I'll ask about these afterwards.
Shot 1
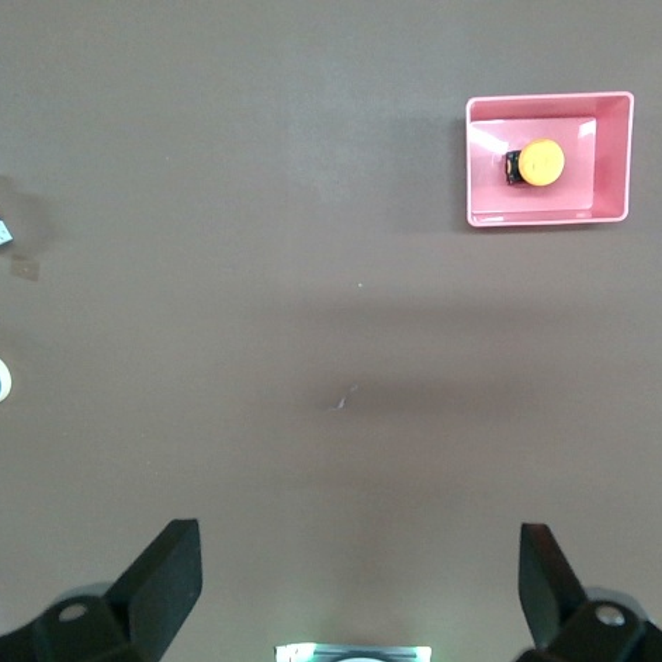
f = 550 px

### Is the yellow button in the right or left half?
Right

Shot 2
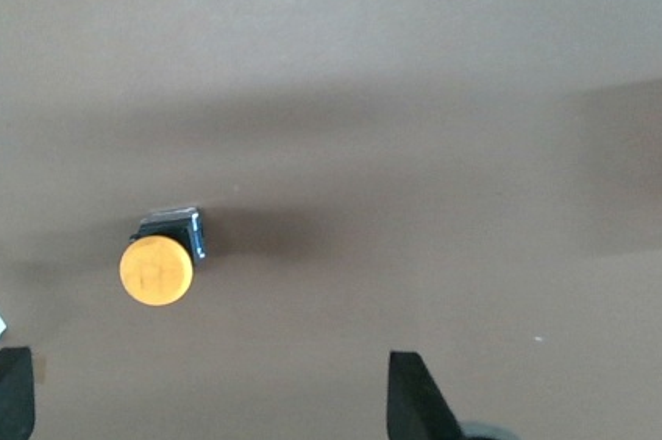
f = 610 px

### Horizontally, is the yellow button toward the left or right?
Left

